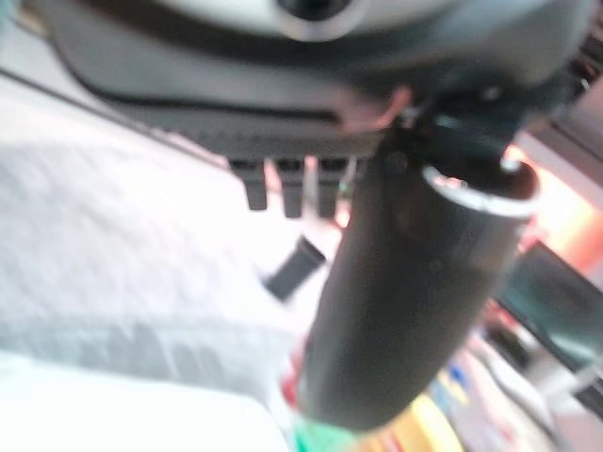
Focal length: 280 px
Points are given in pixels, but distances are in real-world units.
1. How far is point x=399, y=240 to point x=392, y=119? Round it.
1 inch.
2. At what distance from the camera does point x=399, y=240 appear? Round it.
2 inches.
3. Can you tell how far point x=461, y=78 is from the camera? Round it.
2 inches.
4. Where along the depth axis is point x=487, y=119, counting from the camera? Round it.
2 inches.
